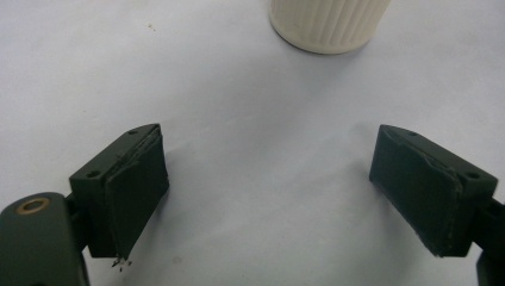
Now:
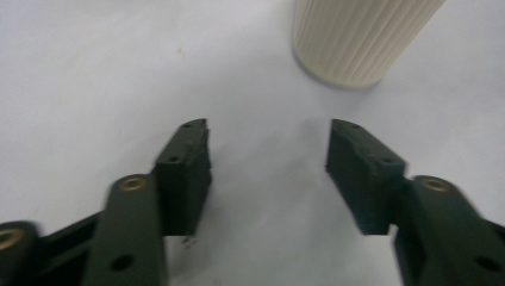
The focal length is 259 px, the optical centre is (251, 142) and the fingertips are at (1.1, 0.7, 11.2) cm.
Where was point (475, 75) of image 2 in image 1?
[476, 34]
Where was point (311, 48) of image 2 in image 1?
[291, 13]
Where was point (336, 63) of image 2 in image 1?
[321, 29]
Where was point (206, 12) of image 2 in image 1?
out of view
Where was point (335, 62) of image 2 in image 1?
[320, 27]
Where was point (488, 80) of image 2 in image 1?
[491, 38]
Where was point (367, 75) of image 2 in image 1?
[354, 38]
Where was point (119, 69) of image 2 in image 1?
[87, 48]
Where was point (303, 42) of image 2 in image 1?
[279, 7]
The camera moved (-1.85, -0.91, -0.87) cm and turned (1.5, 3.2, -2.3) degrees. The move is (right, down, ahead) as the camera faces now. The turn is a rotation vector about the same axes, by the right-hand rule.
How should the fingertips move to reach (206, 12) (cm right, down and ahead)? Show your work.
In image 1: out of view, so can't triangulate
Depth by eye: about 15.4 cm
Right of the camera = (x - centre x) * depth / focal length = (206 - 251) * 15.4 / 259 = -2.7 cm
Down from the camera = (y - centre y) * depth / focal length = (12 - 142) * 15.4 / 259 = -7.7 cm
Offset = (right, down, depth) - fingertips = (-2.7, -7.7, 15.4) - (1.1, 0.7, 11.2) = (-3.8, -8.4, 4.2) cm
Is that point where the fingertips would close? no
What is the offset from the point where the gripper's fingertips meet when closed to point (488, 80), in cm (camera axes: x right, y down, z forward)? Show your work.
In image 1: (491, 38)
Lens distortion: small
Without the rotation = (491, 38) rotated by (-1.5, -3.2, 2.3) degrees = (467, 59)
Shift in x = 467 - 488 = -21 px
Pixels from centre = 467 - 251 = 216 px
Depth = (focal length * move right - pixels from centre * move ahead) / shift = (259 * (-1.85) - 216 * (-0.87)) / (-21) = (-479.15 - (-187.92)) / (-21) = -291.23 / (-21) = 13.9 cm
Right of the camera: about 12.9 cm
Down from the camera: about -3.4 cm
Offset = (right, down, depth) - fingertips = (12.9, -3.4, 13.9) - (1.1, 0.7, 11.2) = (11.8, -4.1, 2.7) cm
Is that point where the fingertips would close? no
